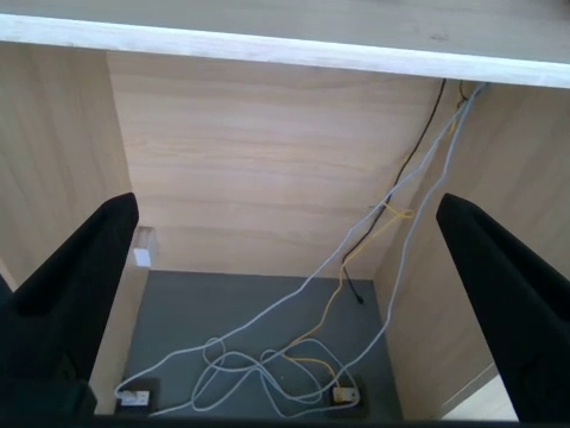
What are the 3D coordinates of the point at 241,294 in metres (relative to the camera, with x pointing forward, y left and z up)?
(1.151, 0.131, -0.241)

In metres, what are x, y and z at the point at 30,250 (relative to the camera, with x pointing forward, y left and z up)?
(0.536, 0.367, -0.052)

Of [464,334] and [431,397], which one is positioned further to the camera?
[431,397]

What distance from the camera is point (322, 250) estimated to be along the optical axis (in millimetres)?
1146

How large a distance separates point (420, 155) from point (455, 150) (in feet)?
0.28

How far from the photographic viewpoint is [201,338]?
1055 millimetres

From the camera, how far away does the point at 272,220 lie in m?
1.04

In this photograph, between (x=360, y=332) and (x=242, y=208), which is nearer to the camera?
(x=242, y=208)

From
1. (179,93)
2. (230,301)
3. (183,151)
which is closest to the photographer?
(179,93)

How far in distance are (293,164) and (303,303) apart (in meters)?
0.46

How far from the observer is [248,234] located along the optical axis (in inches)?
42.43

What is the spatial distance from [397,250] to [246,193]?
0.44 m

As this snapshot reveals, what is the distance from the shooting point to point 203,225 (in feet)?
3.40

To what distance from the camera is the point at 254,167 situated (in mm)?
913

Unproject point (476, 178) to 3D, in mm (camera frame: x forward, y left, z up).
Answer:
(763, -363, 65)

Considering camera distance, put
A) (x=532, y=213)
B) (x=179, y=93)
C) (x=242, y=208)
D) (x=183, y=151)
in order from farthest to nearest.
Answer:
1. (x=242, y=208)
2. (x=183, y=151)
3. (x=179, y=93)
4. (x=532, y=213)

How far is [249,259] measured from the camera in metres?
1.16

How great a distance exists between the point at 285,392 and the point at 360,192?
55.3cm

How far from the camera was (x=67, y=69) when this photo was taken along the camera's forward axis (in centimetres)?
56.6

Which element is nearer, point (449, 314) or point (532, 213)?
point (532, 213)

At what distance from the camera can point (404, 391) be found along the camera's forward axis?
39.91 inches

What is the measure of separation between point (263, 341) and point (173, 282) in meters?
0.32
